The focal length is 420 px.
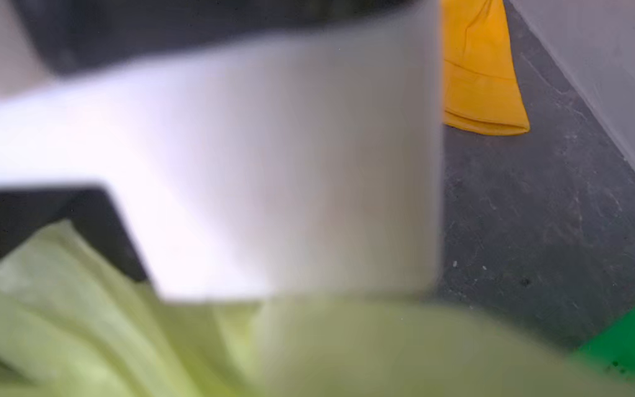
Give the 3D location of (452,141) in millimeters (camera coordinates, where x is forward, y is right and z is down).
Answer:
(429, 128, -52)

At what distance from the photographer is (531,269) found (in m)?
0.398

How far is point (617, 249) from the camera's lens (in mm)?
425

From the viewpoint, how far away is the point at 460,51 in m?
0.446

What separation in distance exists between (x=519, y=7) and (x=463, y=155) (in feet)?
0.721

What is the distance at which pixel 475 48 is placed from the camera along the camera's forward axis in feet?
1.481

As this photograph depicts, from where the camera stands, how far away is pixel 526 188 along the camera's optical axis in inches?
16.82

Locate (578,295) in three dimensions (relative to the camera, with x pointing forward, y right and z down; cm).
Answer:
(40.0, 22.6, 8.0)

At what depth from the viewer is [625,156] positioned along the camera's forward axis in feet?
1.528

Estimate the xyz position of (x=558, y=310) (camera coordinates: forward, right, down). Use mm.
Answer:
(391, 205, 91)

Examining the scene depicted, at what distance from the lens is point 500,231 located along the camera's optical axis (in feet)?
1.329

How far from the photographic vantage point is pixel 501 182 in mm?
424

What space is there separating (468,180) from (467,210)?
2.9cm

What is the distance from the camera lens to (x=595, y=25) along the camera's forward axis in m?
0.468
